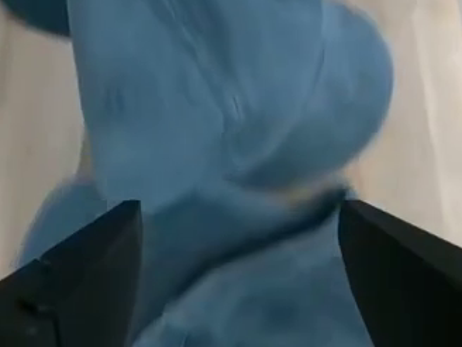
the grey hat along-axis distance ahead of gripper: 6.6 cm
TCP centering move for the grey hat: 0.0 cm left and 2.1 cm up
